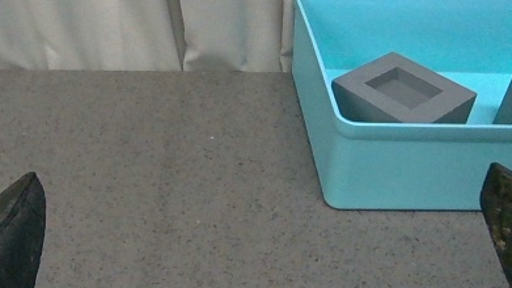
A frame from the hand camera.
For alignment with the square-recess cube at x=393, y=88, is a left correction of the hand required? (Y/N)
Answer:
N
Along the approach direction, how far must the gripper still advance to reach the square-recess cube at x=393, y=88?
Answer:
Approximately 0.335 meters
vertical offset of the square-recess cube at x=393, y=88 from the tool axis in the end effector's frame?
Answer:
Down: 0.171 meters
